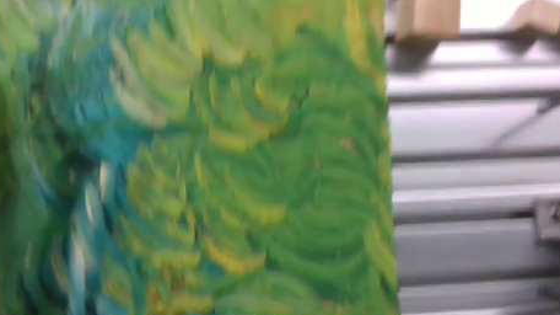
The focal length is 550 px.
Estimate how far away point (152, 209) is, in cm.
33.4
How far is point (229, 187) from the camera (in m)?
0.340
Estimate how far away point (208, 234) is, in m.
0.337
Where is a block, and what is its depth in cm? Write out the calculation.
Location: (429, 1)
Edge pixels: (397, 11), (459, 11)
Apparent size = 459 - 397 = 62 px
Actual size ≈ 3.7 cm
Distance from the camera = focal length × actual size / apparent size = 550 × 3.7 / 62 = 32.8 cm
